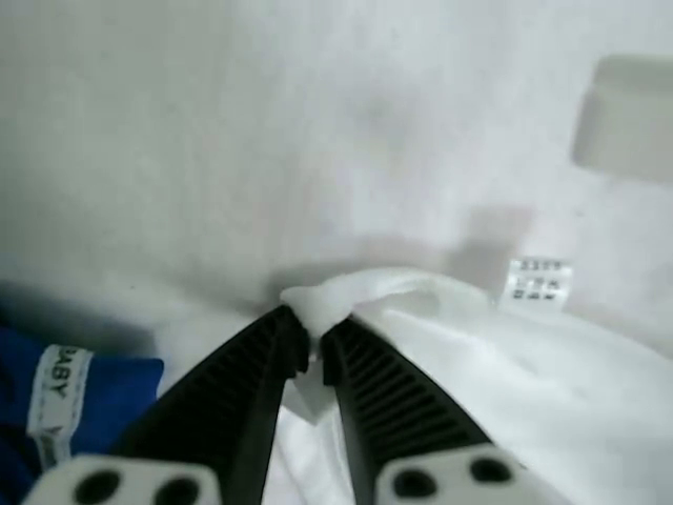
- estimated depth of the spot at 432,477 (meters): 0.075
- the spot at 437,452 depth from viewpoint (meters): 0.085
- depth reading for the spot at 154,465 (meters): 0.075
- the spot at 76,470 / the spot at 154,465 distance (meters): 0.012
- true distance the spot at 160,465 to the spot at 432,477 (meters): 0.043
